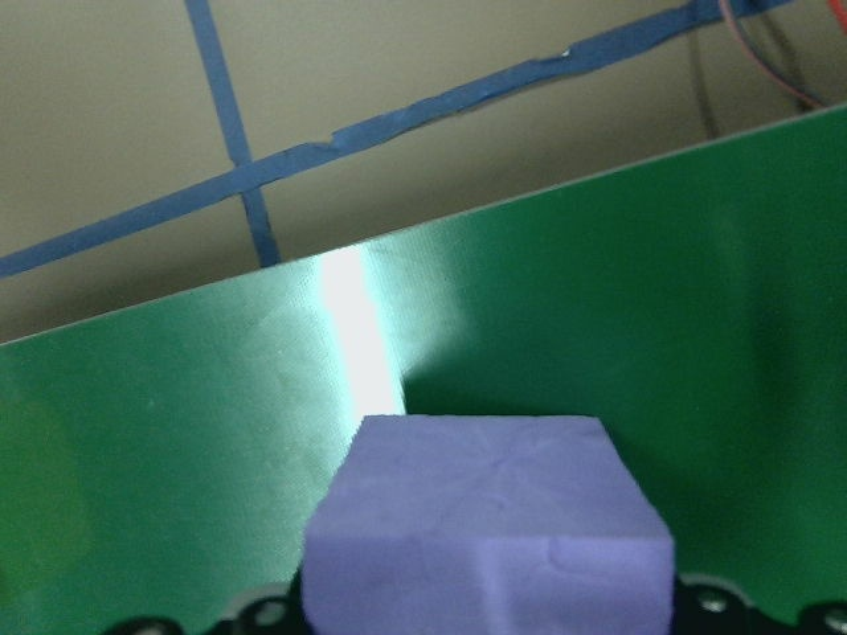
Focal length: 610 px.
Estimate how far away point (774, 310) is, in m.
0.130
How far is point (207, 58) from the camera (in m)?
0.242
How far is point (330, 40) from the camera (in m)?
0.224
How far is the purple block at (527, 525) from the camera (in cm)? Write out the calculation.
Physical size: about 6.5 cm
Opposite edges: (307, 525), (665, 525)
Apparent size = 665 - 307 = 358 px
Distance = focal length * physical size / apparent size = 610 * 6.5 / 358 = 11.1 cm
